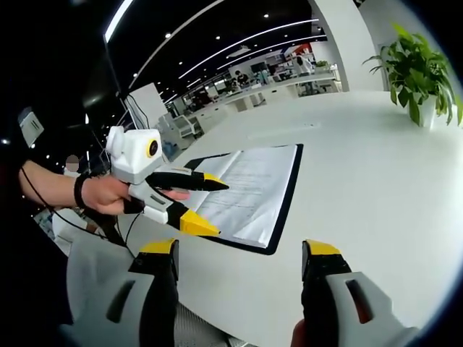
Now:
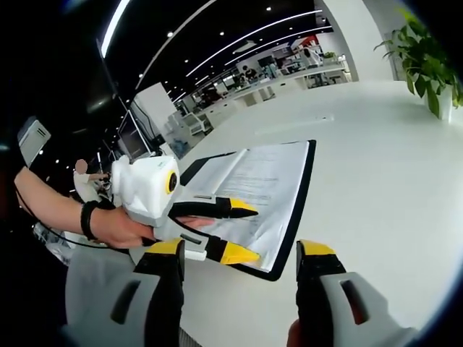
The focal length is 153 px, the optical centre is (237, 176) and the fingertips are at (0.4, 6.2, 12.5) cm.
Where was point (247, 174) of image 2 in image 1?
[242, 171]
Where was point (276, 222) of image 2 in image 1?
[269, 208]
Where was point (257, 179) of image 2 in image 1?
[252, 175]
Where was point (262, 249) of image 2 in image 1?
[259, 228]
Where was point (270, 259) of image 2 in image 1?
[265, 237]
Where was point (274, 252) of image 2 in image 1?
[269, 232]
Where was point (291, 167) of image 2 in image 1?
[281, 166]
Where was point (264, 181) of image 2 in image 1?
[258, 176]
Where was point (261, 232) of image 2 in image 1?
[257, 215]
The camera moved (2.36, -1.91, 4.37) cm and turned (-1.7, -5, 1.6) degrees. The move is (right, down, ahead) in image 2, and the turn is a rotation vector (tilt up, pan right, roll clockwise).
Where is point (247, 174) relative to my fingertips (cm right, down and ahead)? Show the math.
In image 1: (242, 171)
Lens distortion: small
With the camera's turn undone = (242, 171) rotated by (1.7, 5, -1.6) degrees = (255, 166)
Shift in x = 255 − 247 = 8 px, too small to triangulate
Depth by eye ≈ 33.9 cm
Right of the camera = (x − centre x) × depth ÷ focal length = (247 − 237) × 33.9 ÷ 153 = 2.2 cm
Down from the camera = (y − centre y) × depth ÷ focal length = (174 − 176) × 33.9 ÷ 153 = -0.4 cm
Offset = (right, down, depth) − fingertips = (2.2, -0.4, 33.9) − (0.4, 6.2, 12.5) = (1.8, -6.6, 21.4) cm
Between the fingers? no
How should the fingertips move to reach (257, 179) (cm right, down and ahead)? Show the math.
In image 1: (252, 175)
Lens distortion: small
With the camera's turn undone = (252, 175) rotated by (1.7, 5, -1.6) degrees = (266, 170)
Shift in x = 266 − 257 = 9 px, too small to triangulate
Depth by eye ≈ 30.8 cm
Right of the camera ≈ 4.2 cm
Down from the camera ≈ 0.5 cm
Offset = (right, down, depth) − fingertips = (4.2, 0.5, 30.8) − (0.4, 6.2, 12.5) = (3.8, -5.7, 18.3) cm
Between the fingers? no
